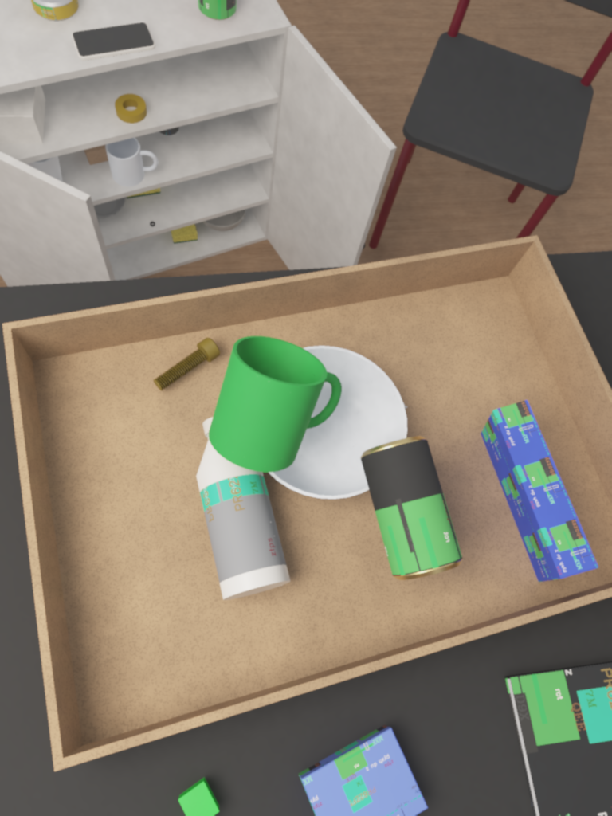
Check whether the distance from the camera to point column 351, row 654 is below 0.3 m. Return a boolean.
False

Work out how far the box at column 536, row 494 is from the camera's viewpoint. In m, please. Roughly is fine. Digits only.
0.59

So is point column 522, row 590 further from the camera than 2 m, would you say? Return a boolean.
False

